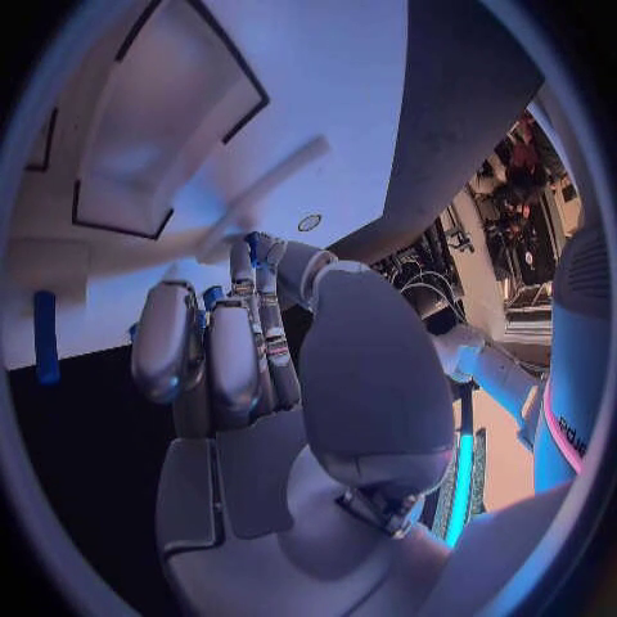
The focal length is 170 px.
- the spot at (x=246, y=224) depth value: 109 millimeters
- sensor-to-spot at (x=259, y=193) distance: 91 millimeters
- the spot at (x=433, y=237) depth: 449 millimeters
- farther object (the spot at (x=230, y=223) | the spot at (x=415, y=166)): the spot at (x=415, y=166)
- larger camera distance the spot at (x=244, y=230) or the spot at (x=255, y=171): the spot at (x=244, y=230)
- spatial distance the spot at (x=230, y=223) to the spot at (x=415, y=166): 176 millimeters
